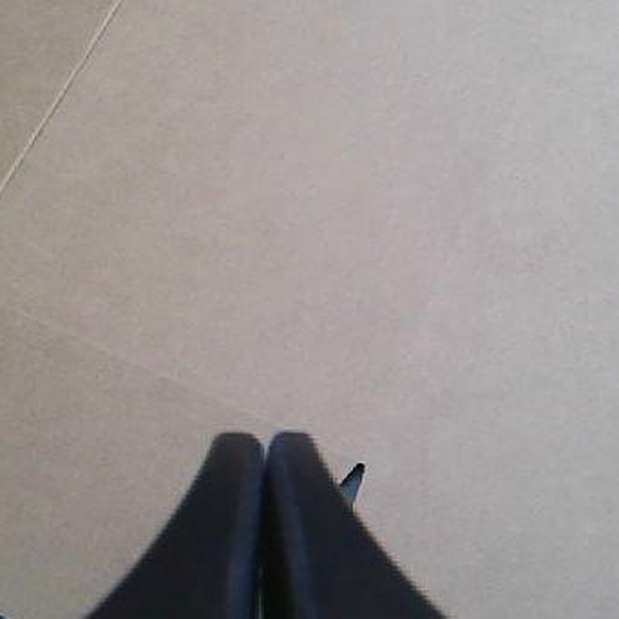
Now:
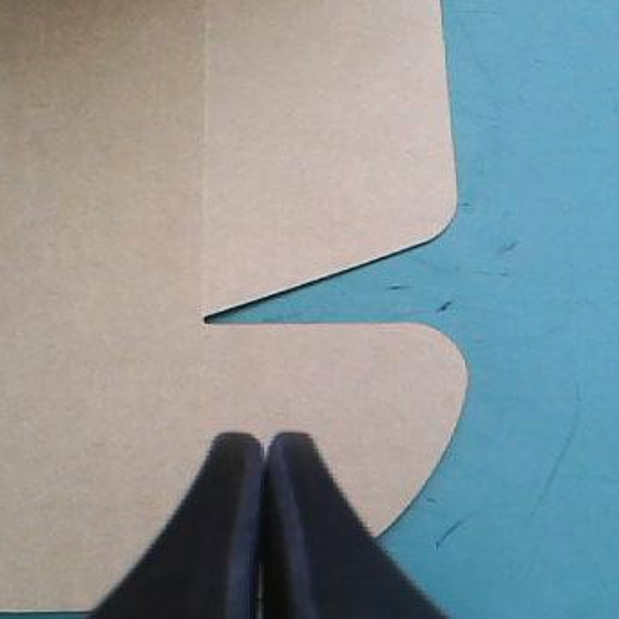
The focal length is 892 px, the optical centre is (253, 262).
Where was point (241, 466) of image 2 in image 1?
on the gripper
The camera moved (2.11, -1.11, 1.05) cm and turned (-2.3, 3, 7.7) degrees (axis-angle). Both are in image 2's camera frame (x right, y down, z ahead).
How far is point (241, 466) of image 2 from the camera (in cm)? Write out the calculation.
In image 1: it moves with the camera, so can't triangulate
Depth by eye ≈ 10.6 cm
